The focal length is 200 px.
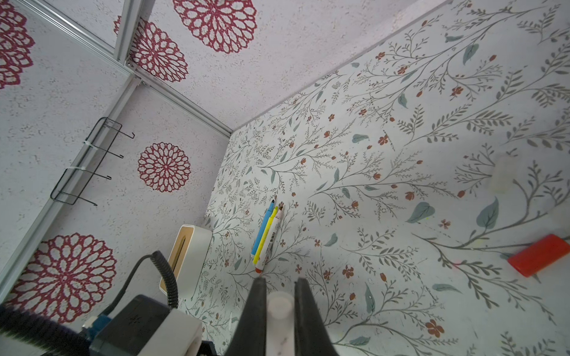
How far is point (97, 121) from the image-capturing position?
1.931 ft

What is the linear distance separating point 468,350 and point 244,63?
0.678 meters

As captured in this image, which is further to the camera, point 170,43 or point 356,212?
point 170,43

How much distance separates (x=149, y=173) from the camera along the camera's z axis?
0.683m

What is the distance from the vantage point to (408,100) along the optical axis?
0.332 m

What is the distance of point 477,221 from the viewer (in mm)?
221

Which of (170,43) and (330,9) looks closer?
(330,9)

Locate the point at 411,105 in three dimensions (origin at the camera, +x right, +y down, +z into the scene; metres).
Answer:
(0.200, -0.108, 0.325)

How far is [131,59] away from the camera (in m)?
0.656

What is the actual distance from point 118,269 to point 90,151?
332mm

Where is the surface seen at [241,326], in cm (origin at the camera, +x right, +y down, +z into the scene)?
(-1.4, 4.5, 6.6)

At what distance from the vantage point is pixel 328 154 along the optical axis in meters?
0.410

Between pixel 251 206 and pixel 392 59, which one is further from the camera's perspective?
pixel 251 206

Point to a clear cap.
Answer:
(277, 307)

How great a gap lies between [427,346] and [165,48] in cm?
82.6

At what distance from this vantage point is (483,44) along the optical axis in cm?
28.4

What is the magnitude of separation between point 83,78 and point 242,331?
0.860 meters

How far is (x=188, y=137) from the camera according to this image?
0.796m
